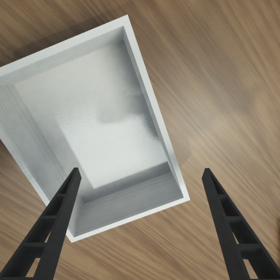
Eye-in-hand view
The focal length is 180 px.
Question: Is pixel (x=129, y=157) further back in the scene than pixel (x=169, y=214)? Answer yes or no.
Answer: no

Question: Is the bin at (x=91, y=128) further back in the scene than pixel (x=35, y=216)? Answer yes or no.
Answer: no

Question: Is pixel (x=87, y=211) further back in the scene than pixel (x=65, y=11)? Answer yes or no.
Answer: yes

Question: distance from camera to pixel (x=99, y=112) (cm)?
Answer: about 19.1 centimetres

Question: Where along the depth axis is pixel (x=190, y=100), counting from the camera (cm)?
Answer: about 19.8 centimetres

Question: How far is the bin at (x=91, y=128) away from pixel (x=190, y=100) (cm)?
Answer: about 11.0 centimetres

